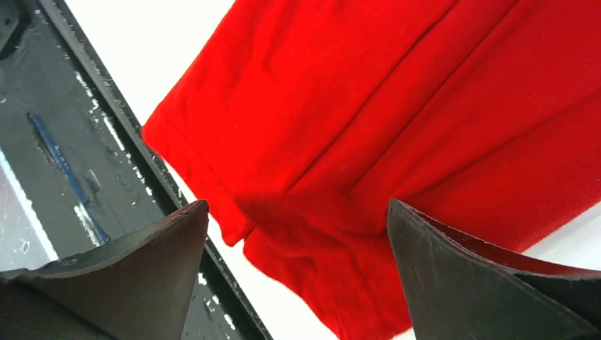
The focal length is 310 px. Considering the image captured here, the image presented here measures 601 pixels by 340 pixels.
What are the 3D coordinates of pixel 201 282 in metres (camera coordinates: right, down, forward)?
(-0.066, 0.076, 0.208)

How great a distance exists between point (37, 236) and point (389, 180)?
297 millimetres

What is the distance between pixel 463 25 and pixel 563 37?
0.041 meters

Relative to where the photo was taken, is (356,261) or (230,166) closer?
(356,261)

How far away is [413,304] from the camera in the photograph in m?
0.114

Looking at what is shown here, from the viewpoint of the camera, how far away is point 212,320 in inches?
8.11

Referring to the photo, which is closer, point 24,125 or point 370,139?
point 370,139

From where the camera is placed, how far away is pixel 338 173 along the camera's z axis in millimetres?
169

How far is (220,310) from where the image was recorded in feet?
0.667

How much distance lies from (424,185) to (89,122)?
9.83 inches

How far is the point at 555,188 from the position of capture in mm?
135

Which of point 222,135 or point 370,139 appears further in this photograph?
point 222,135

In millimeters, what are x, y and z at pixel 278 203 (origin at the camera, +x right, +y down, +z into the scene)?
(-12, 18, 176)

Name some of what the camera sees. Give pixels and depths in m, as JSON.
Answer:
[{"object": "red cloth", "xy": [397, 106], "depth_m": 0.157}]

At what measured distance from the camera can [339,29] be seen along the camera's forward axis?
0.166 meters

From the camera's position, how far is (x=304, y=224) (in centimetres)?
17.0

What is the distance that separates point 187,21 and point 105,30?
0.257ft

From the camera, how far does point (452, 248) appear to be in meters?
0.085
